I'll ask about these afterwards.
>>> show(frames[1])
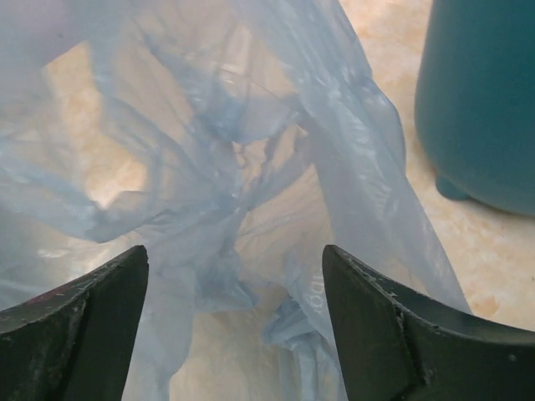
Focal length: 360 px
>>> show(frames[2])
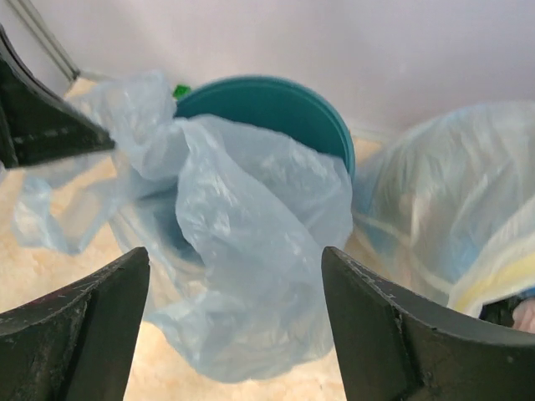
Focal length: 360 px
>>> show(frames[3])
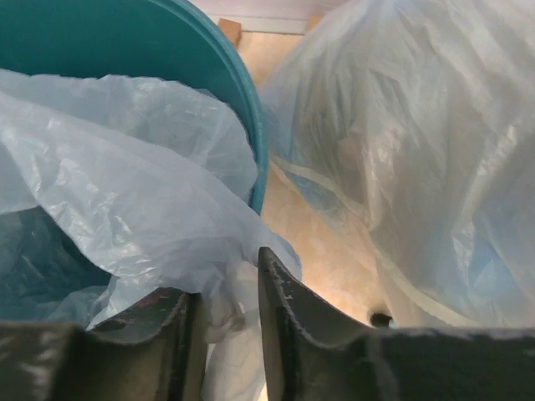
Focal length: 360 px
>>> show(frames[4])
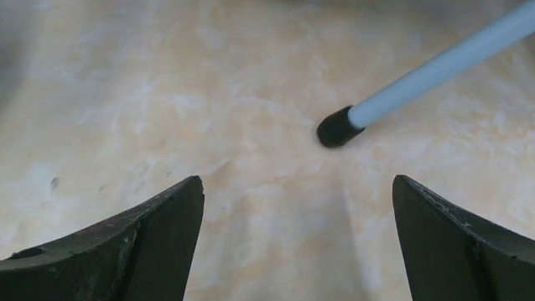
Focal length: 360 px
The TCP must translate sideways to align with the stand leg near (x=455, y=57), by 2.8 in to the right.
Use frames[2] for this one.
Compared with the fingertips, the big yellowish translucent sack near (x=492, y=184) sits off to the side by 7.9 in to the right.
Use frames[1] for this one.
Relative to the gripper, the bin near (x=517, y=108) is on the right.
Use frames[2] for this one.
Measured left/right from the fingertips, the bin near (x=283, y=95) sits 2.0 in to the right.
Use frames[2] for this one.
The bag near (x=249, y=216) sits 2.9 in from the gripper's fingertips.
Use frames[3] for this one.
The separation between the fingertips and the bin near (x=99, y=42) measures 8.3 in.
